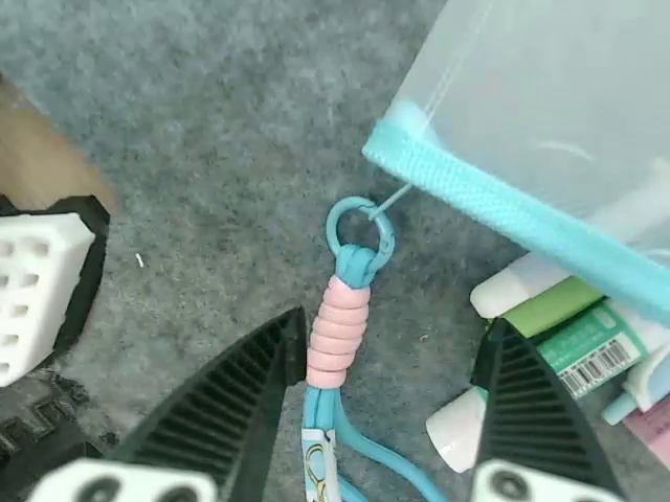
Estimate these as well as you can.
Checking: how far is pixel (235, 370) from pixel (378, 205), in inches? Tell me briefly.

approx 2.6 in

distance camera pixel (88, 29)
Use inches. Tell me briefly.

It's 5.1 in away.

What is the distance between the camera and pixel (235, 370), in inches? Tell me briefly.

4.1 in, roughly.

So how far away from us is pixel (337, 400) in this picture, in inches? Tell me briefly.

About 6.0 in.

Please report the distance between the lens and pixel (251, 71). Use inches. Tell me briefly.

Estimated at 5.2 in.

i need the depth for pixel (378, 205)
Use inches. Tell me briefly.

Around 5.6 in.

the depth at pixel (109, 159), in inches? Tell me briefly.

About 5.5 in from the camera.

